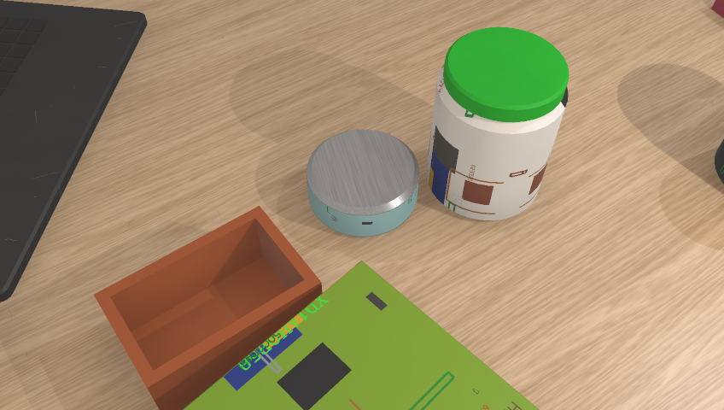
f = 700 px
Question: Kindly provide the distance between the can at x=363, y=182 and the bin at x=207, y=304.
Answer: 140 millimeters

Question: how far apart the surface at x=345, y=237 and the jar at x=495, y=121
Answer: 145 millimeters

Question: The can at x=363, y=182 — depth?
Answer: 514 millimeters

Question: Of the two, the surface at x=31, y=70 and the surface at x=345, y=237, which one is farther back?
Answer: the surface at x=31, y=70

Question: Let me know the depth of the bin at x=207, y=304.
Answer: 487 millimeters

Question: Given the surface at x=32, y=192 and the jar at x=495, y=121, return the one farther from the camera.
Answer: the surface at x=32, y=192

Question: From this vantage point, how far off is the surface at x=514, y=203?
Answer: 519 millimeters

